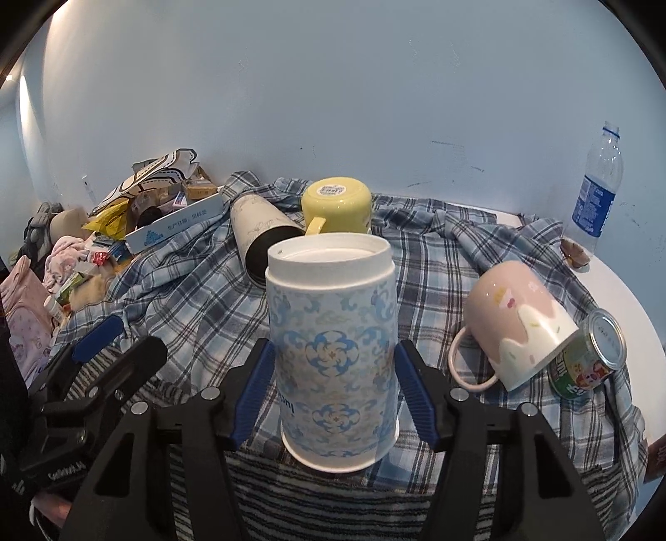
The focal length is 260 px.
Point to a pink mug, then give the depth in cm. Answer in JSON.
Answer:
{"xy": [516, 321], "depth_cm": 15.2}

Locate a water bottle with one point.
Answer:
[595,196]

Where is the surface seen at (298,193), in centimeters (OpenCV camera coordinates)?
(-6.1, -15.3, 44.4)

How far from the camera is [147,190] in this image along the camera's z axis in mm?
381

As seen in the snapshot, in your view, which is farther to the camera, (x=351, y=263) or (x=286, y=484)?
(x=286, y=484)

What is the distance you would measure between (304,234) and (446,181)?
0.29 m

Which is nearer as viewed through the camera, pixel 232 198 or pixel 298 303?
pixel 298 303

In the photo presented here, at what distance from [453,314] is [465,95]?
338 mm

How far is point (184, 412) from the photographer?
0.06 metres

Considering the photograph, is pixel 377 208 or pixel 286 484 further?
pixel 377 208

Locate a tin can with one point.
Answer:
[591,354]

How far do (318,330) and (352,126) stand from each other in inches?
15.92

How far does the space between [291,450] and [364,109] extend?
45.8cm

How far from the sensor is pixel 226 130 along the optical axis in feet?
1.47

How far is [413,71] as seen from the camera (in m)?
0.29

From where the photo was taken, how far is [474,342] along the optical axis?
221 mm

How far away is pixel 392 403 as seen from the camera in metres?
0.12

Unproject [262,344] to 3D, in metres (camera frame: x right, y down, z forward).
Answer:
(-0.030, 0.029, 0.107)

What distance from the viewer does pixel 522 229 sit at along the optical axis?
31.9cm

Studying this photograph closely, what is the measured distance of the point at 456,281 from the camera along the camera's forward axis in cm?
28.4
